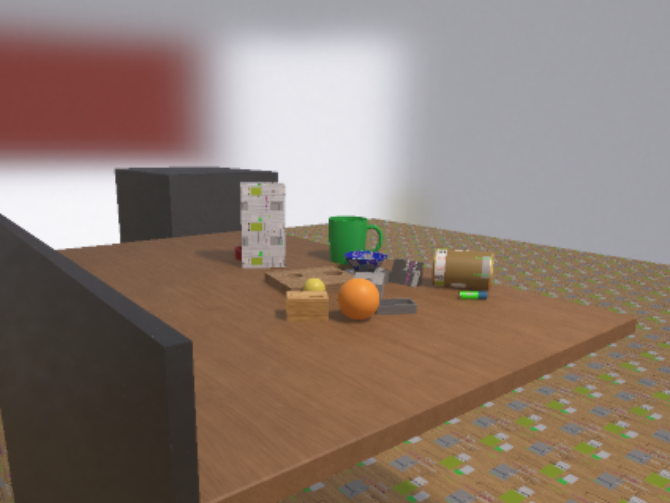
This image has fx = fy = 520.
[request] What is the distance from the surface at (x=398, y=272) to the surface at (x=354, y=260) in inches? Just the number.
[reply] 4.4
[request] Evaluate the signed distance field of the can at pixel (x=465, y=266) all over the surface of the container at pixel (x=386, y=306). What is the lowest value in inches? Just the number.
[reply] 5.3
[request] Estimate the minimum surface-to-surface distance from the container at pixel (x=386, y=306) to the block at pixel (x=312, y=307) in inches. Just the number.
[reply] 3.2
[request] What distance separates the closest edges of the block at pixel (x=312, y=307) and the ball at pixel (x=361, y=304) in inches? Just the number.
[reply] 0.6
